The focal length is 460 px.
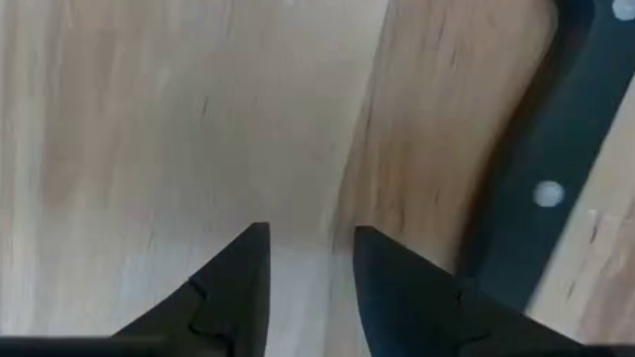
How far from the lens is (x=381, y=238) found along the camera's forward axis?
0.317 feet

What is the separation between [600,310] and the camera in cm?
13.0

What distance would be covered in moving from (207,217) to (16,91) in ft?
0.18

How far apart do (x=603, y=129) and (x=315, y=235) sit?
0.07 m

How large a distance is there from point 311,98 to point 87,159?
0.06 meters

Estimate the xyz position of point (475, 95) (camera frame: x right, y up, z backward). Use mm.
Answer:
(37, 20, -111)

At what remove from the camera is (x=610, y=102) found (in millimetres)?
104

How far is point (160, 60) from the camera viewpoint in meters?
0.10

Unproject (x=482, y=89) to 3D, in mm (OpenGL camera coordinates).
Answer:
(38, 21, -111)

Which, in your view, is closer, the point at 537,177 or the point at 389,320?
the point at 389,320

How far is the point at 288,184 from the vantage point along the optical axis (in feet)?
0.37

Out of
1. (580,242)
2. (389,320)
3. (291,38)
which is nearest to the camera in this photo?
(389,320)

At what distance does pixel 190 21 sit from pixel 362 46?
0.04 m

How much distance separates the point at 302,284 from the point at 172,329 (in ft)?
0.21

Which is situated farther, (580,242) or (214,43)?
(580,242)

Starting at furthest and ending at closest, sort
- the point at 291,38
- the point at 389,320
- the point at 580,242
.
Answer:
the point at 580,242 → the point at 291,38 → the point at 389,320

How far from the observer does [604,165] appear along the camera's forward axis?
0.391ft

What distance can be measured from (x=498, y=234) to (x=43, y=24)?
11.7 cm

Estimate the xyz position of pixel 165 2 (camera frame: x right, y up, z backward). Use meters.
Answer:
(-0.034, 0.040, -0.100)

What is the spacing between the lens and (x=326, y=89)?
108mm

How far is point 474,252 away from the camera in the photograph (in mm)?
119

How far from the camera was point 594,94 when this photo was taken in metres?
0.10

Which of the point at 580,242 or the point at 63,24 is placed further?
the point at 580,242
